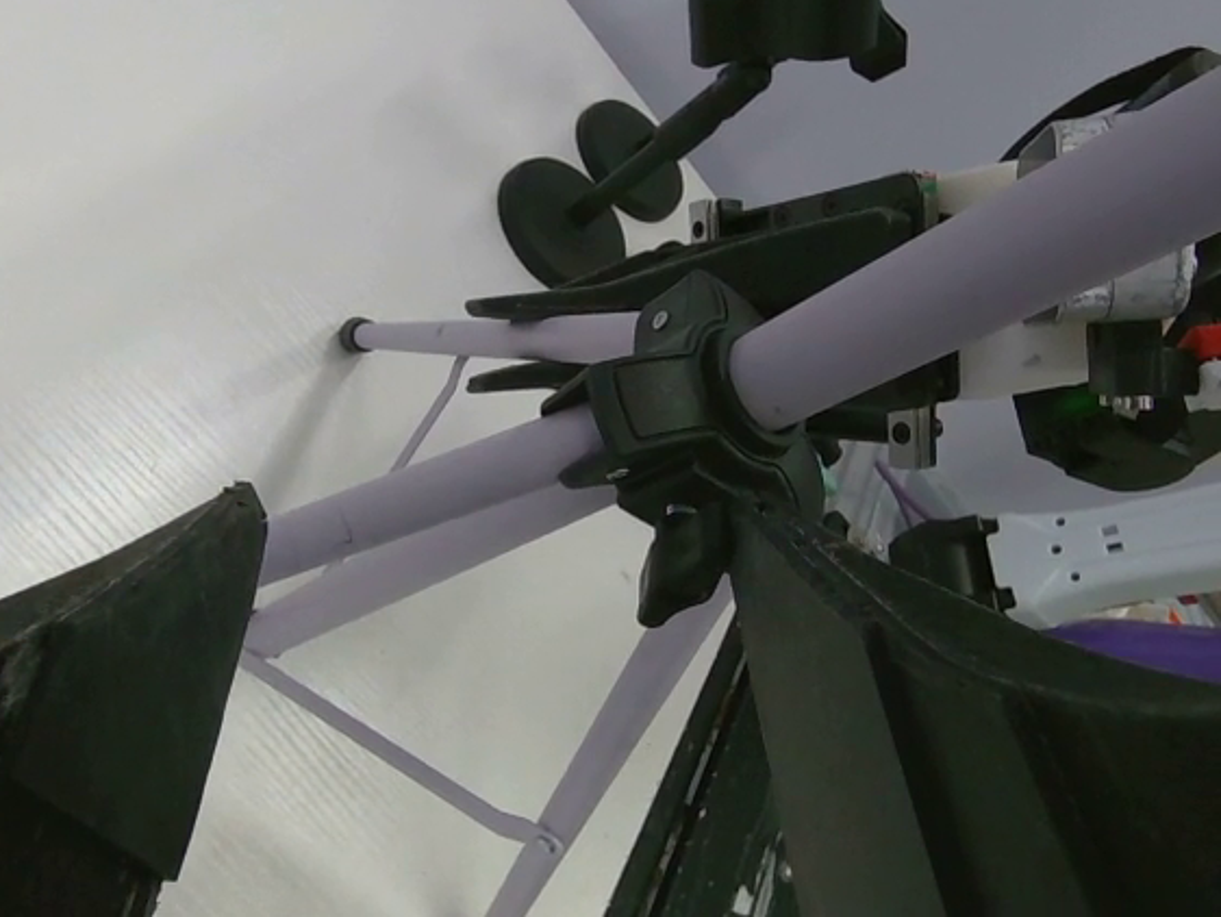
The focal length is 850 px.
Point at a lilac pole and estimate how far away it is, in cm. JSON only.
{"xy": [1130, 198], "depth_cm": 14.9}
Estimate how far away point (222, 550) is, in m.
0.130
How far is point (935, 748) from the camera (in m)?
0.073
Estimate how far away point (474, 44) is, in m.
0.638
